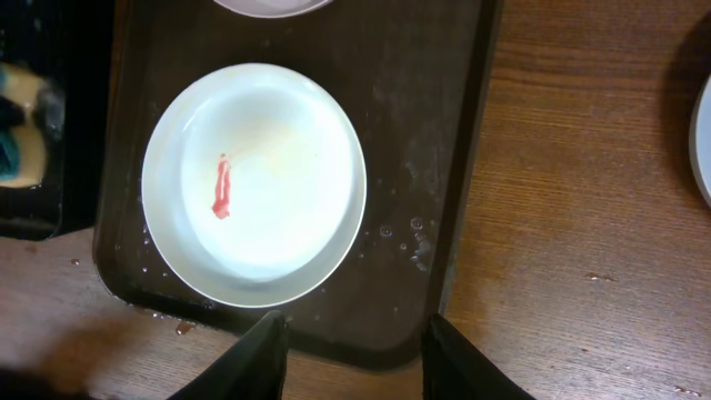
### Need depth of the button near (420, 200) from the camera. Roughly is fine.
I'd need a view that shows the button, and this one doesn't.

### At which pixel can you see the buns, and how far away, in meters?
I can't find the buns in this picture.

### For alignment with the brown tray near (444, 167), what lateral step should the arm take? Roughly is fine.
right by 0.07 m

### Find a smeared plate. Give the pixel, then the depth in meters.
(278, 189), 0.30 m

